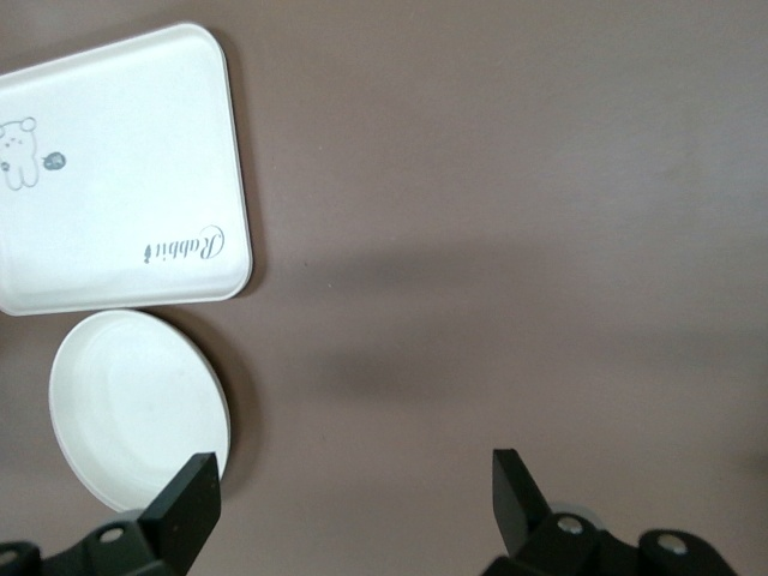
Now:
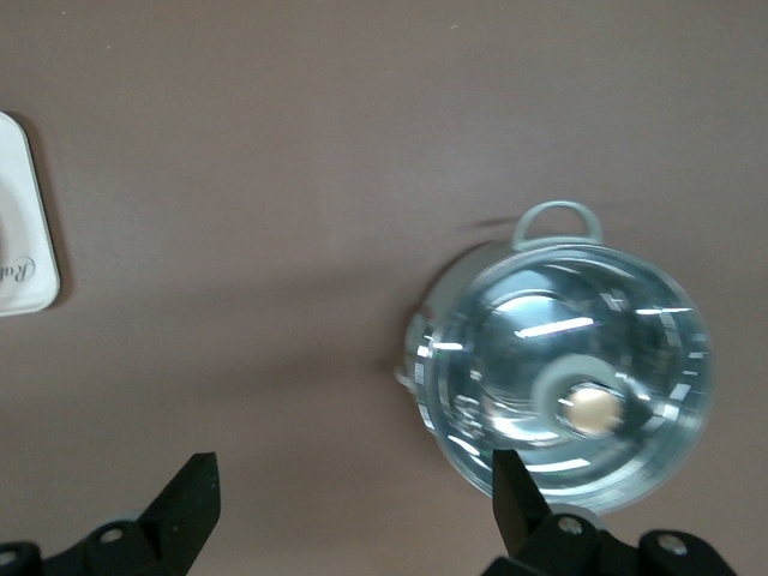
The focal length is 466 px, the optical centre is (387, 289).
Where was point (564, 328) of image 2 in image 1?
out of view
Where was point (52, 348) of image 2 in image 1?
[238, 349]
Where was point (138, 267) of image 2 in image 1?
[357, 248]
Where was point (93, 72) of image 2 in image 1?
out of view
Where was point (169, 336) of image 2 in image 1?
[392, 351]
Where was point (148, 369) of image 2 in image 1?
[357, 393]
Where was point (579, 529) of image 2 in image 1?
on the gripper
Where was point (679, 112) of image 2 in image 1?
out of view
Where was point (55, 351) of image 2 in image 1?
[242, 353]
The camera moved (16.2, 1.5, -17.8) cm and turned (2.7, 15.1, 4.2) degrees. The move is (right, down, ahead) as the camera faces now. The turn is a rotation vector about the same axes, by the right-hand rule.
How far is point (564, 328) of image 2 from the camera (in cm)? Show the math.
Match in image 1: out of view, so can't triangulate
Depth by eye ≈ 49.3 cm
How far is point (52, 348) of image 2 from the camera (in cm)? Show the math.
Match in image 1: (238, 349)
Lens distortion: small
Corrected for the turn = (238, 349) rotated by (-2.7, -15.1, -4.2) degrees = (91, 398)
Shift in y = 398 - 348 = 50 px
Pixels from centre = 398 - 289 = 109 px
Depth = (focal length * move down - pixels from centre * move ahead) / shift = (466 * 1.5 - 109 * (-17.8)) / 50 = (699 - (-1940.2)) / 50 = 2639.2 / 50 = 52.8 cm
